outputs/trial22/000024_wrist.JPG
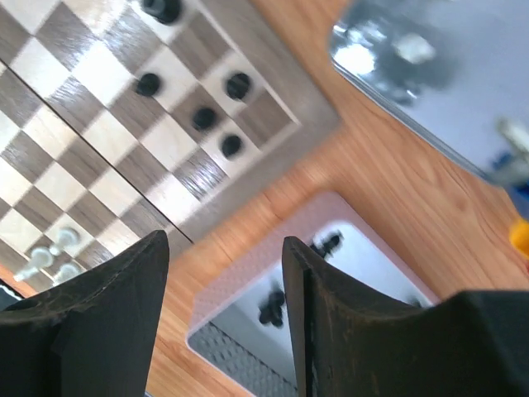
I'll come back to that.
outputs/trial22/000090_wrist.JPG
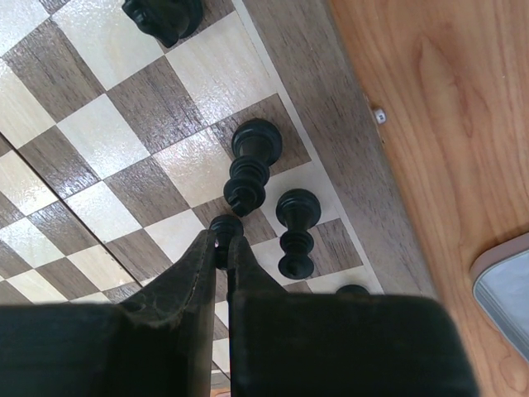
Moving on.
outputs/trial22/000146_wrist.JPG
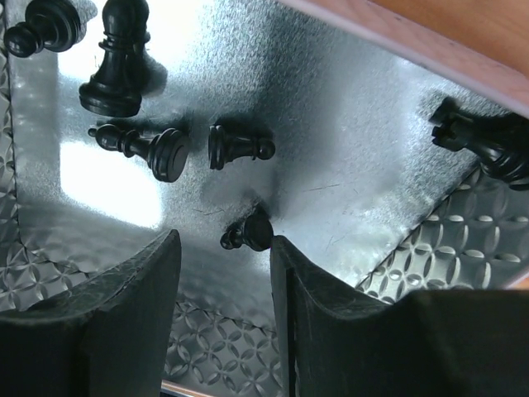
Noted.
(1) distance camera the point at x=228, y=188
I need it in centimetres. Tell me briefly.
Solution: Approximately 14.8 cm.
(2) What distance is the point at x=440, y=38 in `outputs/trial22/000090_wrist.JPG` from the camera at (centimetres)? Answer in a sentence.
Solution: The point at x=440, y=38 in `outputs/trial22/000090_wrist.JPG` sits about 13.5 cm away.
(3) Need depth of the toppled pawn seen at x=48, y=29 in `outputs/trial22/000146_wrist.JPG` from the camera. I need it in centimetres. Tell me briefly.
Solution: Roughly 10.1 cm.
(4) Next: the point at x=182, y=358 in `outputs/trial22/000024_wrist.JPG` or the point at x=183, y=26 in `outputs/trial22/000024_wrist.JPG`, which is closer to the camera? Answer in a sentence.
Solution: The point at x=183, y=26 in `outputs/trial22/000024_wrist.JPG` is closer.
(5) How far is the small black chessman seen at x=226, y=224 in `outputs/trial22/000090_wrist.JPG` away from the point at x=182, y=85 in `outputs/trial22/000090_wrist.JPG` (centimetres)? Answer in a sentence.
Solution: My estimate is 6.3 cm.
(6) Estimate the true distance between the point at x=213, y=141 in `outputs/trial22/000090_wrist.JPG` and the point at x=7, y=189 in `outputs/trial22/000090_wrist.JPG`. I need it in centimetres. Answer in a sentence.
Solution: I get 11.3 cm.
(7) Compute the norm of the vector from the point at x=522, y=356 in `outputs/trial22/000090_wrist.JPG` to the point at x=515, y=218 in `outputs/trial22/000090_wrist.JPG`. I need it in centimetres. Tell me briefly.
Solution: About 9.7 cm apart.
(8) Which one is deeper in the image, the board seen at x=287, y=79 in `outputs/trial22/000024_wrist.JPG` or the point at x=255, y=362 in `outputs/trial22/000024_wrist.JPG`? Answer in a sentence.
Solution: I think the point at x=255, y=362 in `outputs/trial22/000024_wrist.JPG`.
